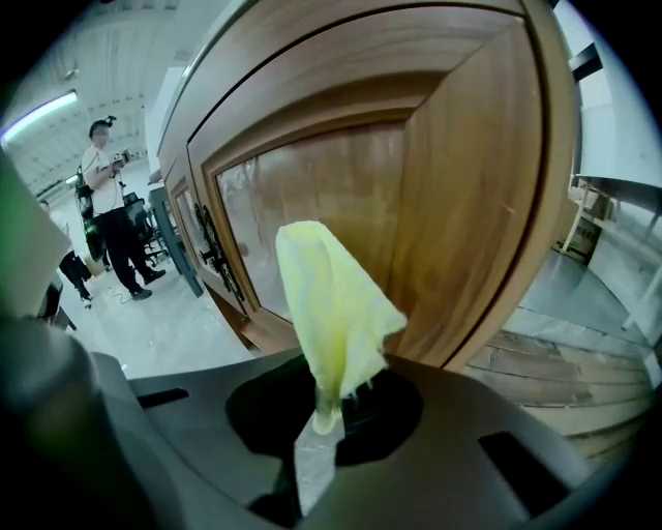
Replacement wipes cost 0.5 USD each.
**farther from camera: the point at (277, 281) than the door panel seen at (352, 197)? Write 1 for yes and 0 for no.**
1

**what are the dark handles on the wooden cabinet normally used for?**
pulling the doors open

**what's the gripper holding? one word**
cloth

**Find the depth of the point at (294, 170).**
0.079m.

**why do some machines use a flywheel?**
A flywheel stores rotational energy and smooths out changes in speed.

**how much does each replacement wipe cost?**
0.5 USD

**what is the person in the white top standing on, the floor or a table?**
the floor

